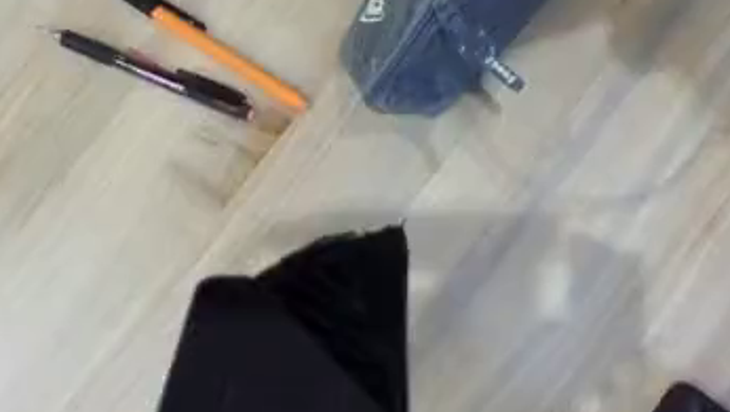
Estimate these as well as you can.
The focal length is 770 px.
Pixel <123, 347> from pixel <95, 161>, distance? Answer in mm. Reply in plain English. Close to 116 millimetres.
What's the depth to pixel <24, 244>? Answer in mm. Reply in plain English. Close to 487 millimetres.
What's the distance from my viewpoint to pixel <123, 347>? Answer in mm. Reply in plain English. The camera is 479 millimetres from pixel <123, 347>.
